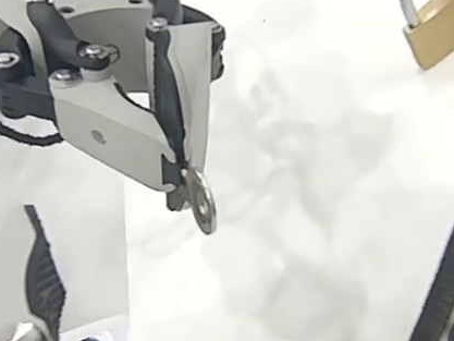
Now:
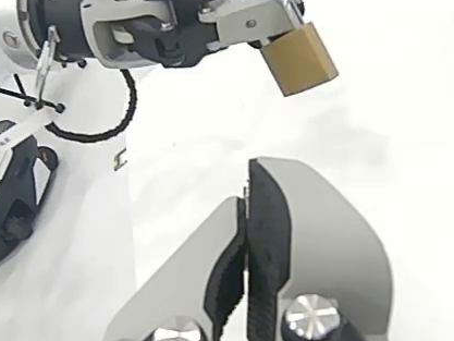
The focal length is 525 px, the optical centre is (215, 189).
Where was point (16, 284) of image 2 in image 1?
out of view
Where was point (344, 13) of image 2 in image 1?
out of view
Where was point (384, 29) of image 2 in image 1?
out of view
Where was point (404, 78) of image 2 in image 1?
out of view
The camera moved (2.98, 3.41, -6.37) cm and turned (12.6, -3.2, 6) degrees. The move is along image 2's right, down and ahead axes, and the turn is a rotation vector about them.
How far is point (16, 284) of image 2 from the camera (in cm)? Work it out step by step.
Same point in image 1: out of view, so can't triangulate
Depth ≈ 224.9 cm
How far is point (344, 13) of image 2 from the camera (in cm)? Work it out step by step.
Same point in image 1: out of view, so can't triangulate
Depth ≈ 46.6 cm
